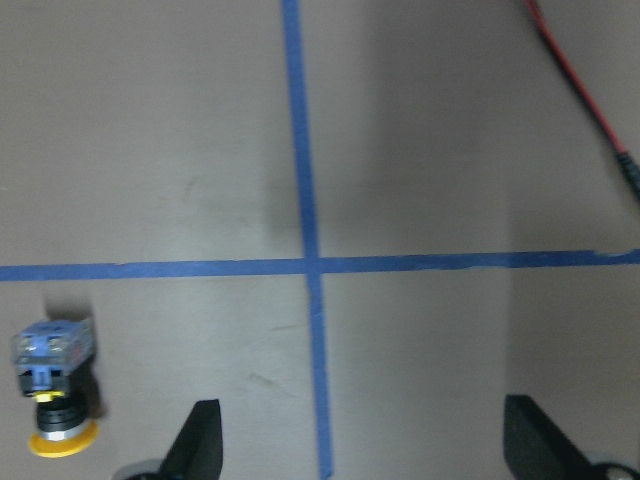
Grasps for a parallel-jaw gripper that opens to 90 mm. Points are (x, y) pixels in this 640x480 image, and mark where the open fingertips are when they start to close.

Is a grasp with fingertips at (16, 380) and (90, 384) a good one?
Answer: Yes

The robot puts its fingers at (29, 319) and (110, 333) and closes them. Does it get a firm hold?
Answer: No

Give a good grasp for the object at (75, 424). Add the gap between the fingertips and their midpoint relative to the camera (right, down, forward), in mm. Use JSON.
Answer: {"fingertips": [[13, 386], [96, 385]], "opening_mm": 51, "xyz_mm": [-164, 88, 284]}

